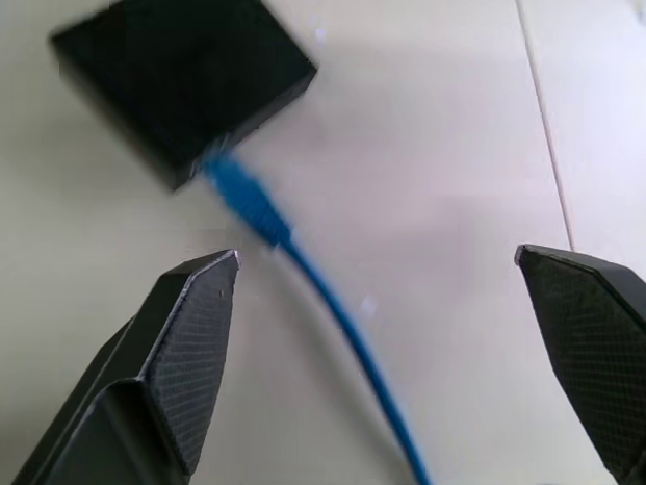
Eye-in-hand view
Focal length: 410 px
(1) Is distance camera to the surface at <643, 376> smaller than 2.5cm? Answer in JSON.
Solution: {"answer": false}
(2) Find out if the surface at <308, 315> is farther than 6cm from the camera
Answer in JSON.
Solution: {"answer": true}
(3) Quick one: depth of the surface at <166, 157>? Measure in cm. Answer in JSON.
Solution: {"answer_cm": 11.3}
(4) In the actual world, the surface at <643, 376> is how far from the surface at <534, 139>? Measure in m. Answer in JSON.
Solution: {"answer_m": 0.165}
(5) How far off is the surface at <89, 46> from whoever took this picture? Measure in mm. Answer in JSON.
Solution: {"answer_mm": 109}
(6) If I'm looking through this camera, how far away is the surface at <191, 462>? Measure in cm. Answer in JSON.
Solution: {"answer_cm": 6.8}
